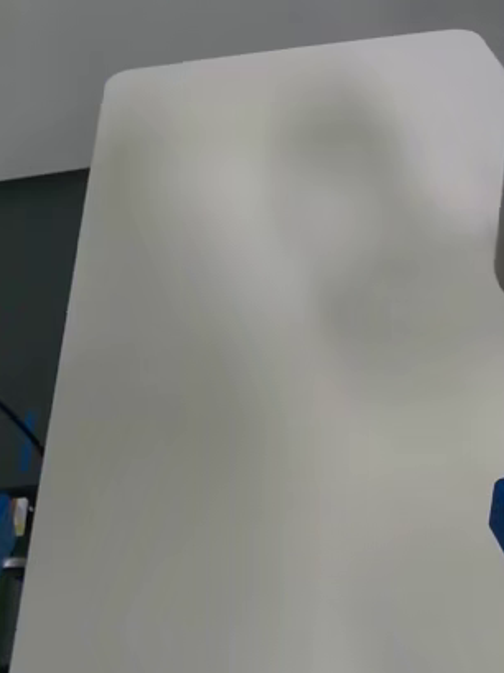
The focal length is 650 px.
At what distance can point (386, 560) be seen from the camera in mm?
482

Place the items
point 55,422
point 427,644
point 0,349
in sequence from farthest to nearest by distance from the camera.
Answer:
point 0,349
point 55,422
point 427,644

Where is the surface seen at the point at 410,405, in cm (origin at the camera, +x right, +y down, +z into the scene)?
(14.0, 6.0, 57.0)

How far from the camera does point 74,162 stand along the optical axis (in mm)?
2053

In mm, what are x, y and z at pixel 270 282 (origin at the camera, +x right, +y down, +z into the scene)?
(20, -58, 687)

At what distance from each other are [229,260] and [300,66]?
0.45 meters

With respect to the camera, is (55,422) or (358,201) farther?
(358,201)

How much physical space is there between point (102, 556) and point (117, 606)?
0.04 metres

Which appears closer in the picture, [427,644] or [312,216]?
[427,644]

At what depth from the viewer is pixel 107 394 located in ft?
1.99

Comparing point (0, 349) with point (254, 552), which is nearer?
point (254, 552)

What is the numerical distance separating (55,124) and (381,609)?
1843 mm

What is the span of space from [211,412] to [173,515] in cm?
10.2

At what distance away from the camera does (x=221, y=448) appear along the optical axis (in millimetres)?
557

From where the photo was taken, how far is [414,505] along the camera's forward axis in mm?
508

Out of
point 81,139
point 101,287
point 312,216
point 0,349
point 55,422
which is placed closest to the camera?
point 55,422

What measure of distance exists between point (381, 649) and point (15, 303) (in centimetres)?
149.6

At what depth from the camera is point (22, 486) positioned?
47.85 inches

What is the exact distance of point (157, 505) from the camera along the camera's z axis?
52.7cm

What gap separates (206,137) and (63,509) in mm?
549

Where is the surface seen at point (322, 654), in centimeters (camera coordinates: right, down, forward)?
(4.8, 21.6, 44.3)

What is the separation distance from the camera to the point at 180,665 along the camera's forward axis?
44.6cm

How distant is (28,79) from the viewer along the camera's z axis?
1837 millimetres
